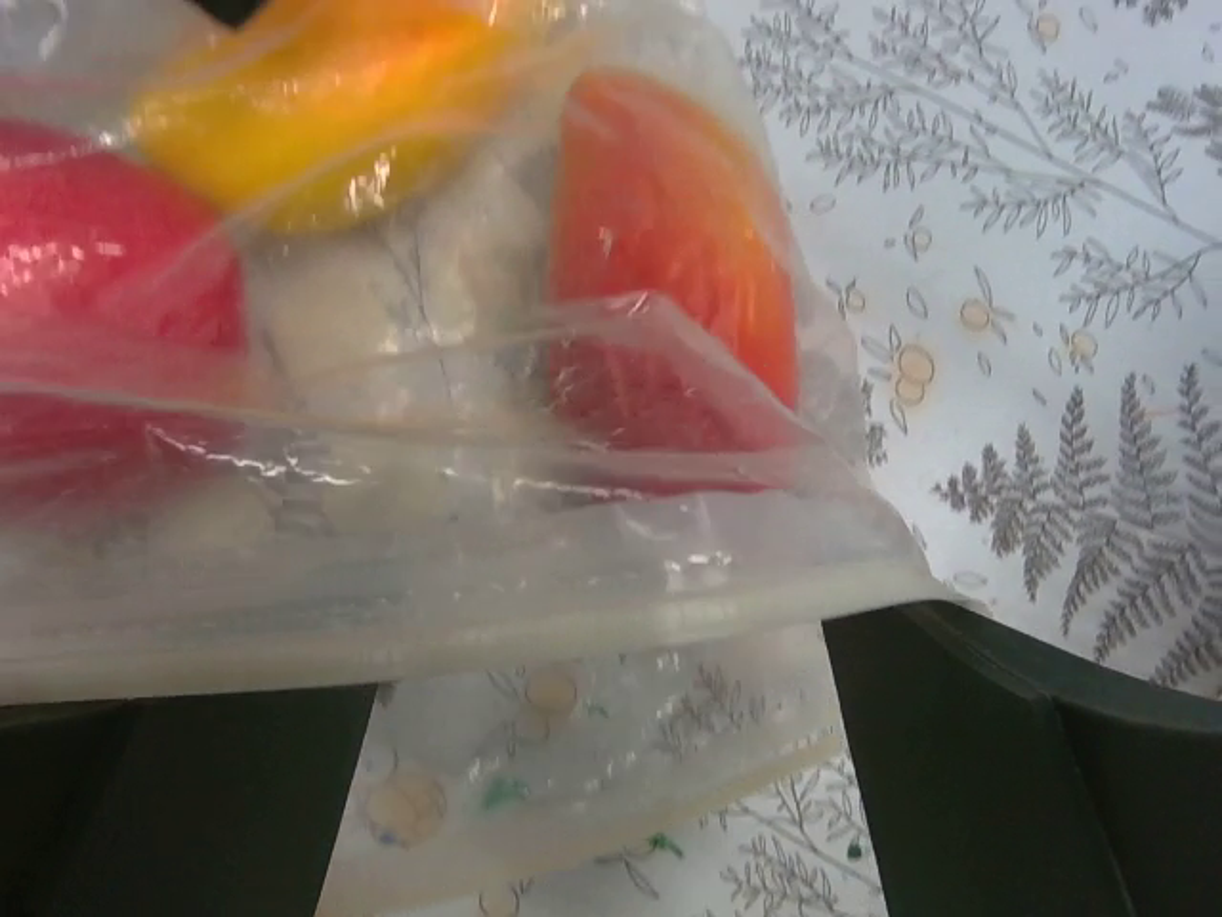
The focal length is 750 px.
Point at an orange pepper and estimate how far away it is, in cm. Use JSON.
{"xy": [316, 115], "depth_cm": 18.0}
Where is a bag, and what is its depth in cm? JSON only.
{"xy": [426, 354], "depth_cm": 19.2}
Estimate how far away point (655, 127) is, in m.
0.18
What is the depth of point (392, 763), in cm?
18.2
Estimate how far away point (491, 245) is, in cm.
19.9
